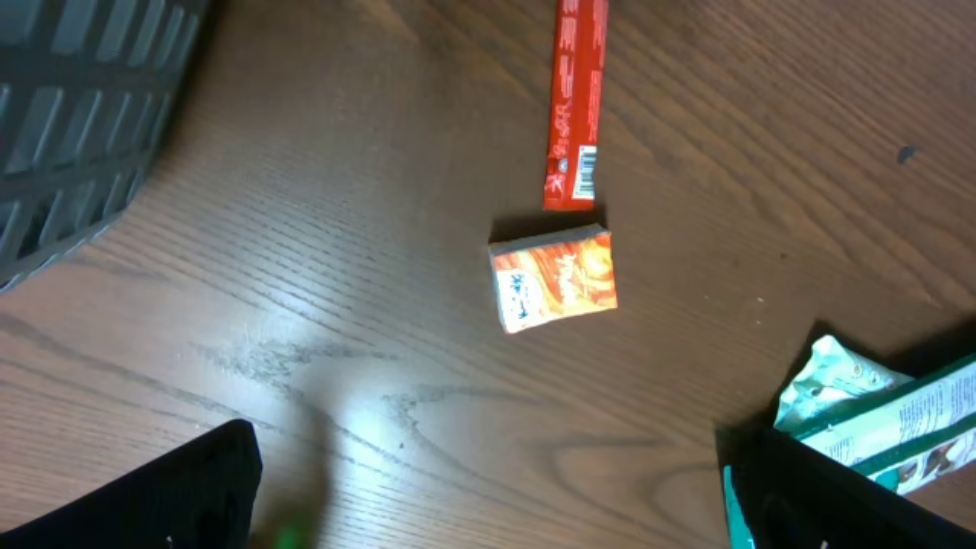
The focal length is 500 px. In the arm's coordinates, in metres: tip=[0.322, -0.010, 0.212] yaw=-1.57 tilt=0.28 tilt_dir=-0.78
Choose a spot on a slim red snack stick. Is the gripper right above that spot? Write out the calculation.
Slim red snack stick: at (568, 170)
Going straight down, the gripper lands at: (418, 239)
Offset right in the image: about 0.091 m
Offset up in the image: about 0.043 m
Image right, in the arm's axes = (cos(yaw), sin(yaw)) = (cos(-1.57), sin(-1.57)) = (0.001, -1.000)
Image up, in the arm's axes = (-sin(yaw), cos(yaw)) = (1.000, 0.001)
Move = offset right * image right + offset up * image up = 0.091 * (0.001, -1.000) + 0.043 * (1.000, 0.001) = (0.043, -0.091) m
New position = tip + move = (0.322, -0.010) + (0.043, -0.091) = (0.365, -0.101) m
Distance to move = sqrt(0.043^2 + (-0.091)^2) = 0.101 m
Lined up (within 0.02 m)? 0.101 >= 0.02, so no
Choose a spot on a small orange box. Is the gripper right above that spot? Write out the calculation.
Small orange box: at (554, 267)
Going straight down, the gripper lands at: (418, 239)
Offset right in the image: about 0.078 m
Offset up in the image: about -0.014 m
Image right, in the arm's axes = (cos(yaw), sin(yaw)) = (cos(-1.57), sin(-1.57)) = (0.001, -1.000)
Image up, in the arm's axes = (-sin(yaw), cos(yaw)) = (1.000, 0.001)
Move = offset right * image right + offset up * image up = 0.078 * (0.001, -1.000) + (-0.014) * (1.000, 0.001) = (-0.014, -0.078) m
New position = tip + move = (0.322, -0.010) + (-0.014, -0.078) = (0.308, -0.088) m
Distance to move = sqrt((-0.014)^2 + (-0.078)^2) = 0.079 m
Lined up (within 0.02 m)? 0.079 >= 0.02, so no
